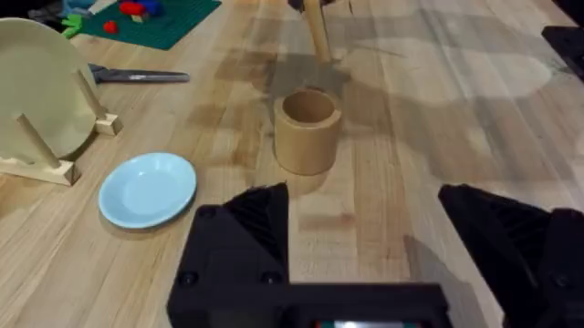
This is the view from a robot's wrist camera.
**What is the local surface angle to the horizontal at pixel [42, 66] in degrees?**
75 degrees

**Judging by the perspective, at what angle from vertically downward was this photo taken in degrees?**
42 degrees

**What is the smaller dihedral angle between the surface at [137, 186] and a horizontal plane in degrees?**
4 degrees

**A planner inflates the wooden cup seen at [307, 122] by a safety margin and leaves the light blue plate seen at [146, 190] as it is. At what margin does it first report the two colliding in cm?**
7cm

